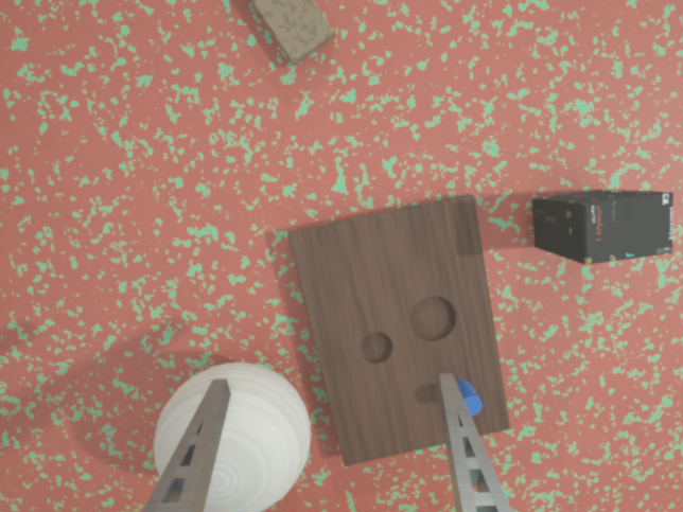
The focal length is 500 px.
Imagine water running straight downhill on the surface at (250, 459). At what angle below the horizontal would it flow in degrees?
23 deg.
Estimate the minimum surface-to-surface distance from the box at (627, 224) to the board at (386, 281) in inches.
1.1 inches.
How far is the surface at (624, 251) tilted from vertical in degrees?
89 deg.
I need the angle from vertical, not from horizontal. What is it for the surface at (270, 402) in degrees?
26 deg.
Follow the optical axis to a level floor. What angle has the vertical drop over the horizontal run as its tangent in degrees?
81 deg.
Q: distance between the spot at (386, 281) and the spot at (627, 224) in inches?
4.1 inches.
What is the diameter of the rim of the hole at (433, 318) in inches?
0.9 inches.
